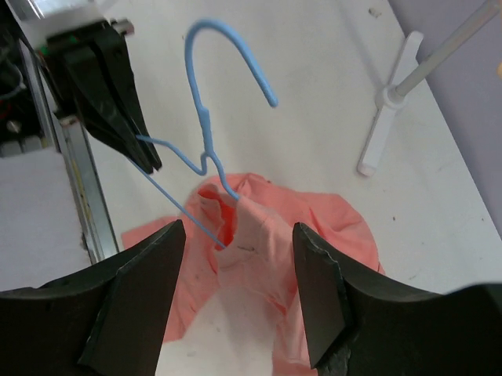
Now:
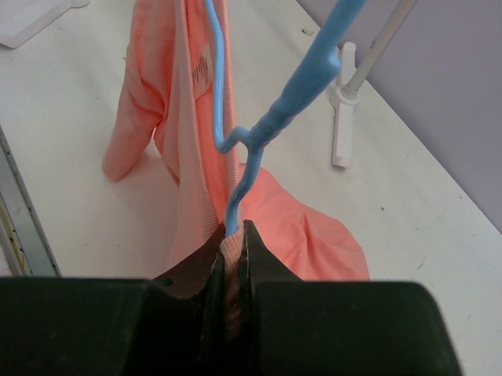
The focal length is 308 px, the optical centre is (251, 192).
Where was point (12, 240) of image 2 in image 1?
[82, 197]
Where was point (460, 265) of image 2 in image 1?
[454, 284]
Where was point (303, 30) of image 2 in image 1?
[370, 11]
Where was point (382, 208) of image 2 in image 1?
[393, 218]
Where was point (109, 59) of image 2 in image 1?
[170, 38]
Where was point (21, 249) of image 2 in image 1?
[89, 207]
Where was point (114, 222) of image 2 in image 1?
[156, 196]
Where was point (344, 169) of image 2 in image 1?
[366, 177]
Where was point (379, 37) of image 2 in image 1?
[435, 53]
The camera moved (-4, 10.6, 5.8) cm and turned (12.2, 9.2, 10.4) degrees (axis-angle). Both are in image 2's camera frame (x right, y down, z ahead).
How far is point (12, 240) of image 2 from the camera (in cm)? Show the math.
Match in image 1: (82, 197)
Lens distortion: small
With the camera's turn undone = (82, 197) rotated by (-12.2, -9.2, -10.4) degrees = (13, 309)
Shift in y = 309 - 240 = 69 px
Pixels from centre = 309 - 192 = 117 px
Depth = (focal length · move down - pixels from centre · move ahead) / shift = (308 · 10.6 - 117 · 5.8) / 69 = (3264.8 - 678.6) / 69 = 2586.2 / 69 = 37.5 cm
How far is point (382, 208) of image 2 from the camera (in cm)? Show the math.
Match in image 1: (393, 218)
Lens distortion: small
With the camera's turn undone = (393, 218) rotated by (-12.2, -9.2, -10.4) degrees = (348, 261)
Shift in y = 261 - 208 = 53 px
Pixels from centre = 261 - 192 = 69 px
Depth = (focal length · move down - pixels from centre · move ahead) / shift = (308 · 10.6 - 69 · 5.8) / 53 = (3264.8 - 400.2) / 53 = 2864.6 / 53 = 54.0 cm
